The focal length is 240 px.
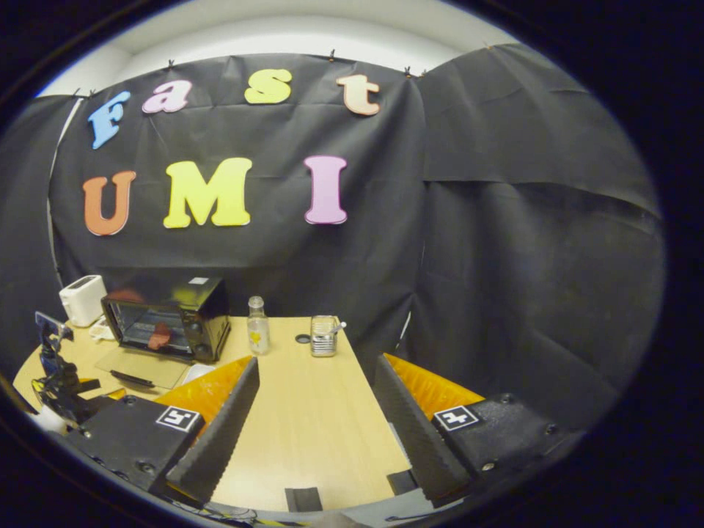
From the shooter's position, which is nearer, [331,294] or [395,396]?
[395,396]

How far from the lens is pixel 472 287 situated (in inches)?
29.08

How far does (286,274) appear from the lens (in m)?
0.873

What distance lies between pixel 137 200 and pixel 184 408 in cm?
100.0

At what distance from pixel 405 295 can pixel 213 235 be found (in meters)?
0.855

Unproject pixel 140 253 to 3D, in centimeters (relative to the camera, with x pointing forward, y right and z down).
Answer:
(65.1, -83.2, -5.7)

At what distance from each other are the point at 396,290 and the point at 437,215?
40.1 cm

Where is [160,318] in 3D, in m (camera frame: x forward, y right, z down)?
(0.554, -0.614, 0.203)

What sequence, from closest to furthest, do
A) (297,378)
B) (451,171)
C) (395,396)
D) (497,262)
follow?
(395,396), (297,378), (497,262), (451,171)

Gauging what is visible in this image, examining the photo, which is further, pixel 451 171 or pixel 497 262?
pixel 451 171

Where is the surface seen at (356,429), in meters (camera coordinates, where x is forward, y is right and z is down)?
(0.355, 0.028, 0.367)

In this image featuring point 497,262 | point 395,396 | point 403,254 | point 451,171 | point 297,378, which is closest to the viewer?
point 395,396

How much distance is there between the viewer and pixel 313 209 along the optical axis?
0.845 meters

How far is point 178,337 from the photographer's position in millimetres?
503

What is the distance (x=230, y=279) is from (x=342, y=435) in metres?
0.735

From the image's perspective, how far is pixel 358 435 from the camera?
1.106ft

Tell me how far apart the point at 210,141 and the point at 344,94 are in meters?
0.612

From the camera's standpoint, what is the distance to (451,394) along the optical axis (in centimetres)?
9.3

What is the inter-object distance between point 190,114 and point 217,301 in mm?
894

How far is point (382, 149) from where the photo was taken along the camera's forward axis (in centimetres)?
87.2

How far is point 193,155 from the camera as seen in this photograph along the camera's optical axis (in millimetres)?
670

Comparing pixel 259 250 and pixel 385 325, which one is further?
pixel 385 325

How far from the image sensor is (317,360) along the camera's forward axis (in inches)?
22.59
